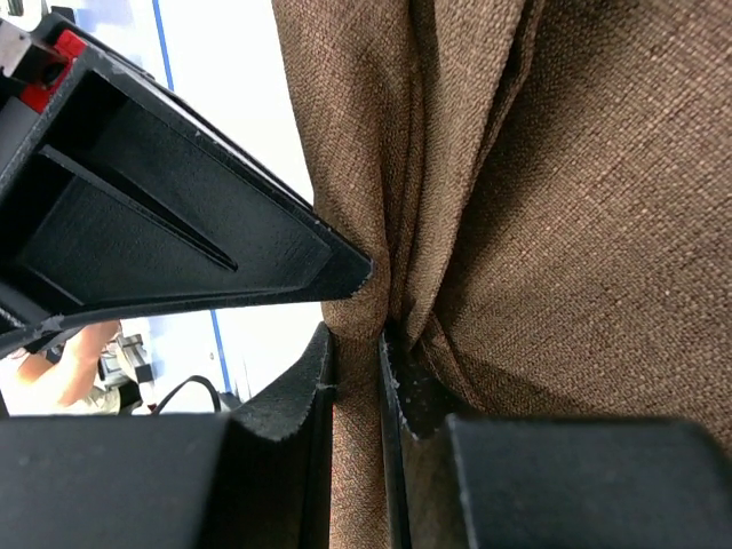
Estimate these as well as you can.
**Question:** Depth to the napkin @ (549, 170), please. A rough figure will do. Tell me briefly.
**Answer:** I'd say 9 centimetres.

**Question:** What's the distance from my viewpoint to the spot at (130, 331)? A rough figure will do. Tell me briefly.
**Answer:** Depth: 78 centimetres.

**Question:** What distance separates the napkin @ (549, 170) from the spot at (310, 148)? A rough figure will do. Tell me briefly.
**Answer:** They're about 6 centimetres apart.

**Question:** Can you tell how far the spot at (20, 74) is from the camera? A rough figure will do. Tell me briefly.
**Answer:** 9 centimetres.

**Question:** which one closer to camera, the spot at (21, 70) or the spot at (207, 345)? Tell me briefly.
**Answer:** The closer one is the spot at (21, 70).

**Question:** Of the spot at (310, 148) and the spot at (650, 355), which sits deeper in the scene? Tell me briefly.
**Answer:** The spot at (310, 148) is farther.

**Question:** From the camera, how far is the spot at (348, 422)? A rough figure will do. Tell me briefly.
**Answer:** Its depth is about 14 centimetres.

